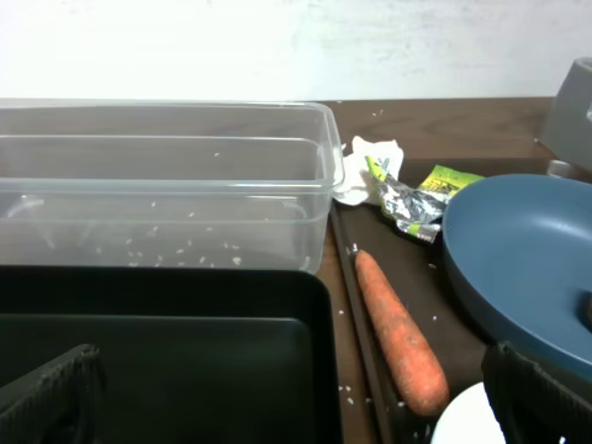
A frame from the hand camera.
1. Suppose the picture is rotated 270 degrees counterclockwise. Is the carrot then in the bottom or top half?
Bottom.
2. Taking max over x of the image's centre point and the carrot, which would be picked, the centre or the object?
The object.
